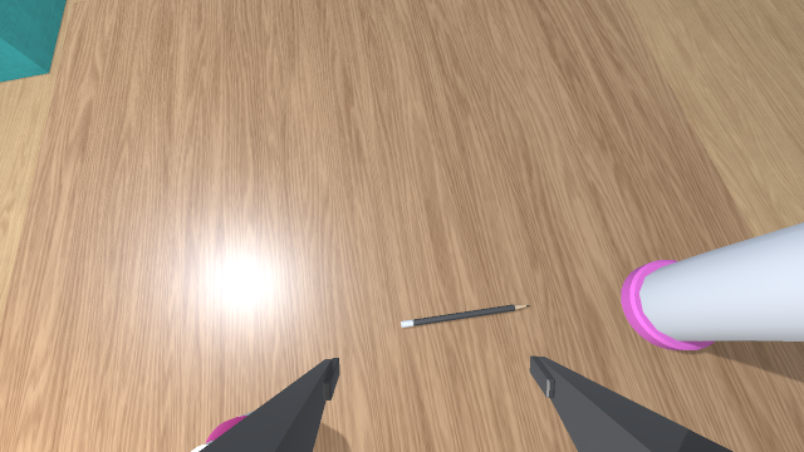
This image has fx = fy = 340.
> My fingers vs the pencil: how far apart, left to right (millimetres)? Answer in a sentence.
The left-right offset of the pencil with respect to the end effector is 53 millimetres to the right.
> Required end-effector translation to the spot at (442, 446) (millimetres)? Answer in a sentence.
The arm brings its fingertips to the spot at (442, 446) by translating the gripper 29 millimetres to the right, 194 millimetres down and 196 millimetres forward.
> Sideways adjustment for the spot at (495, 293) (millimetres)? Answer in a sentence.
Centering the tool tip on the spot at (495, 293) calls for a sideways translation of 92 millimetres to the right.
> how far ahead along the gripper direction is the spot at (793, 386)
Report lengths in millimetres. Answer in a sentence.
The spot at (793, 386) lies ahead of the gripper tips, along the gripper axis, by 202 millimetres.
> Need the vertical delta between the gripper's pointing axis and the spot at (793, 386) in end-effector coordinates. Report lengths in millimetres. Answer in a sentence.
To line the gripper up with the spot at (793, 386) in its own frame, it must move 135 millimetres down.
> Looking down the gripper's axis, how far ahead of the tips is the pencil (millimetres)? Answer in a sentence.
Depth-wise, along the approach, the pencil lies in front of the fingers by 244 millimetres.
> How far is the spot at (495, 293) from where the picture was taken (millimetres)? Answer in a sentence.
From the look of it, the spot at (495, 293) is 378 millimetres from the camera.
